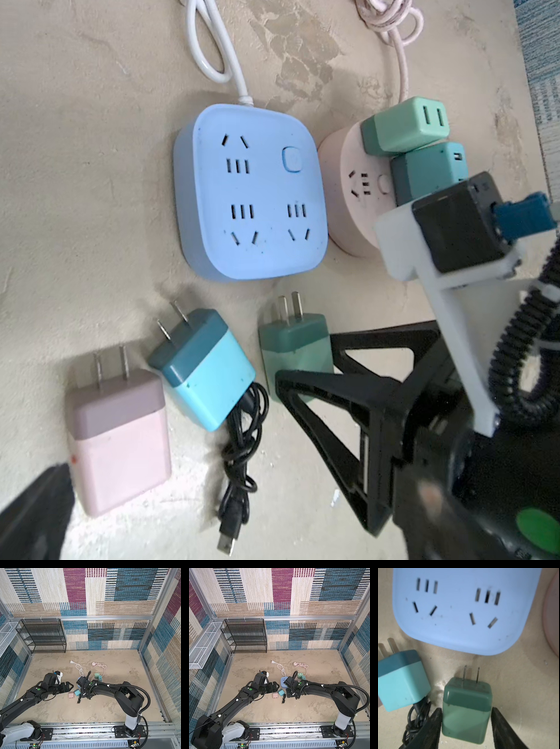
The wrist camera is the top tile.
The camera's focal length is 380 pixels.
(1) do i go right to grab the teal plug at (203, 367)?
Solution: Nope
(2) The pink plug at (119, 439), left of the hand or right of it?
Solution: left
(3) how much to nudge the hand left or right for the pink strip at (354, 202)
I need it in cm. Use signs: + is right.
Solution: +8.8
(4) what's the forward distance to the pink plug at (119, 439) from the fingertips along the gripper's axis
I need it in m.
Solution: 0.051
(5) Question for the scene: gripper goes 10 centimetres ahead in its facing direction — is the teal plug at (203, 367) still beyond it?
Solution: Nope
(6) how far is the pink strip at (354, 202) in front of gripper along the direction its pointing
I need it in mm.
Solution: 192
